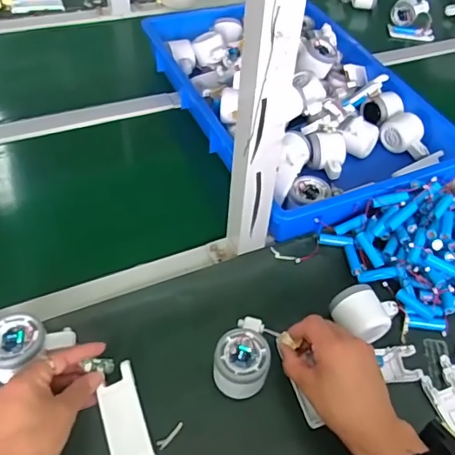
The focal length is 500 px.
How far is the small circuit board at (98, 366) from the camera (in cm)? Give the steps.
Edges: (82, 366), (114, 367)
Real size: about 3.4 cm
Size in pixels = sqrt((114 - 82)^2 + (367 - 366)^2) = 32 px
Distance = focal length * real size / size in pixels = 500 * 3.4 / 32 = 53.1 cm
